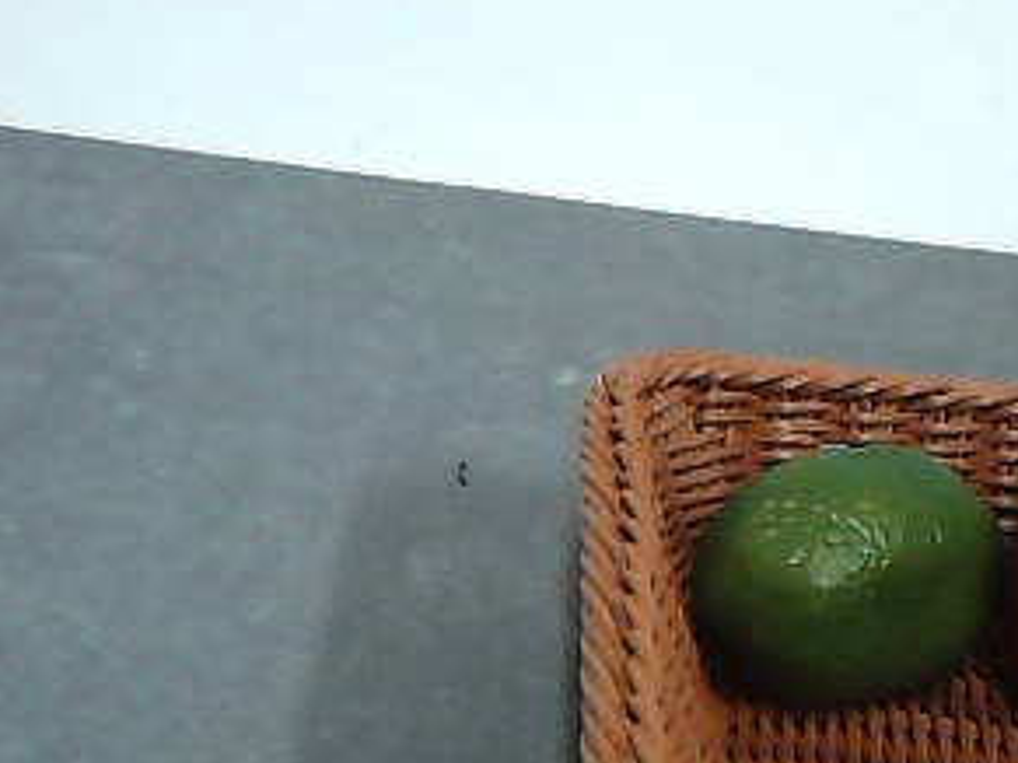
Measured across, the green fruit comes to 6.9 cm.
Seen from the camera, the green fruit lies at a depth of 34.1 cm.
